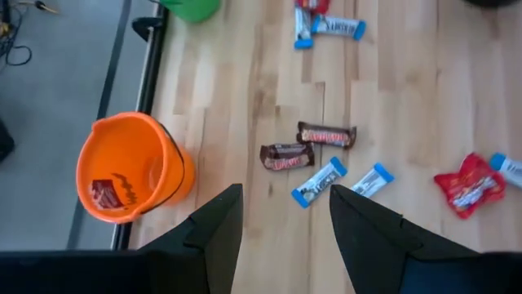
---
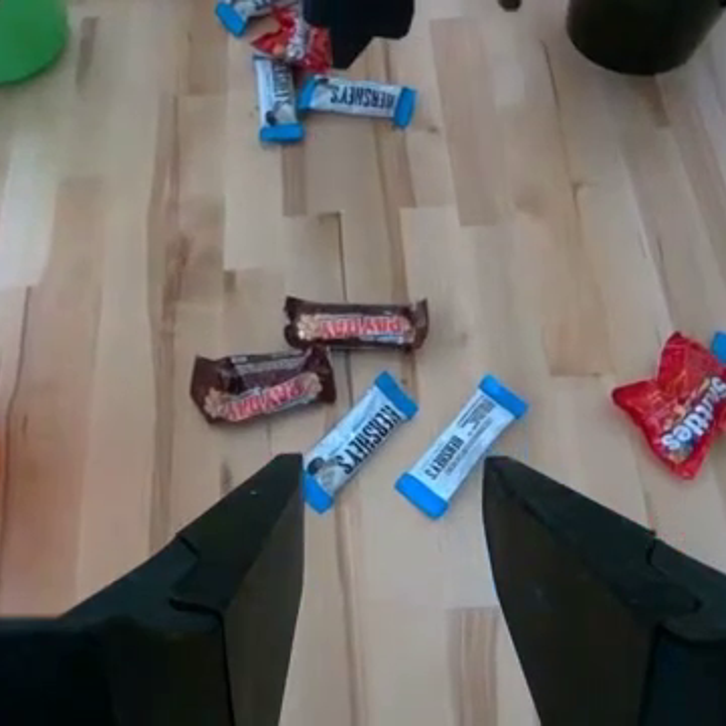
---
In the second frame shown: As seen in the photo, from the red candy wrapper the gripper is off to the left.
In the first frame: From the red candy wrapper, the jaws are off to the left as seen in the photo.
